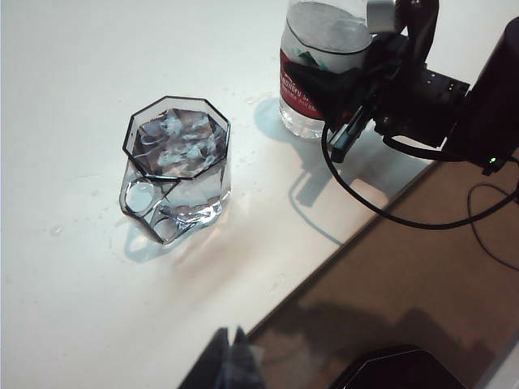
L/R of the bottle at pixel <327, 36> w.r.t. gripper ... Right.
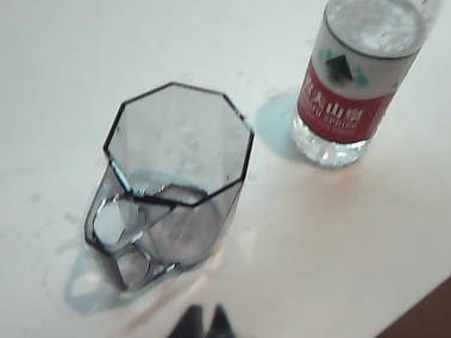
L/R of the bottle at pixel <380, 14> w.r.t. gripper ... Right.
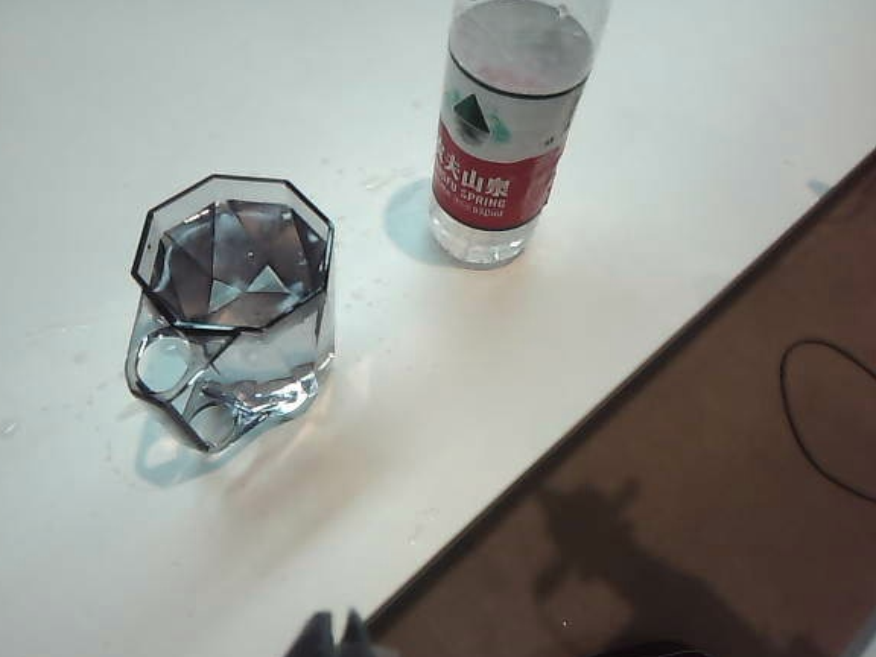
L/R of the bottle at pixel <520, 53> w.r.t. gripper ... Right.
